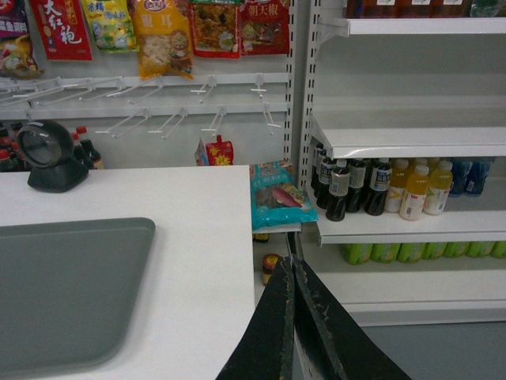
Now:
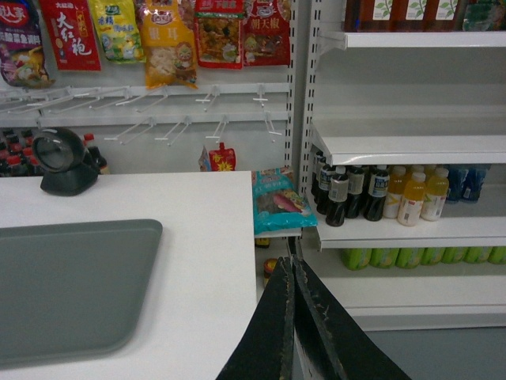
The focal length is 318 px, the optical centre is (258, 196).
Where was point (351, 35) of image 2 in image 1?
[354, 21]
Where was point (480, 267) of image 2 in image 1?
[482, 262]
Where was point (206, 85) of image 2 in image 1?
[202, 76]
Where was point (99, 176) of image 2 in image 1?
[90, 172]
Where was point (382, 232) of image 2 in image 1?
[383, 227]
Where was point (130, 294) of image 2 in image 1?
[120, 299]
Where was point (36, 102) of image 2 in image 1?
[25, 93]
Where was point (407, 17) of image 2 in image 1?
[413, 2]
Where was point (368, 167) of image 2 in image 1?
[369, 160]
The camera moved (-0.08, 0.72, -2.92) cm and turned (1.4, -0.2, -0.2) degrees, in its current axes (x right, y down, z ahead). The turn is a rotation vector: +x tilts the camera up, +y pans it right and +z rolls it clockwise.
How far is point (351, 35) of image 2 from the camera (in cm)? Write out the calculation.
In image 1: (354, 21)
Lens distortion: small
With the camera's turn undone = (354, 21) rotated by (-1.4, 0.2, 0.2) degrees = (355, 31)
Shift in x = 355 − 351 = 4 px, too small to triangulate
Depth ≈ 72.0 cm
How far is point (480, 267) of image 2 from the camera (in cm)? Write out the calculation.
In image 1: (482, 262)
Lens distortion: small
With the camera's turn undone = (482, 262) rotated by (-1.4, 0.2, 0.2) degrees = (485, 271)
Shift in x = 485 − 480 = 5 px, too small to triangulate
Depth ≈ 121.4 cm
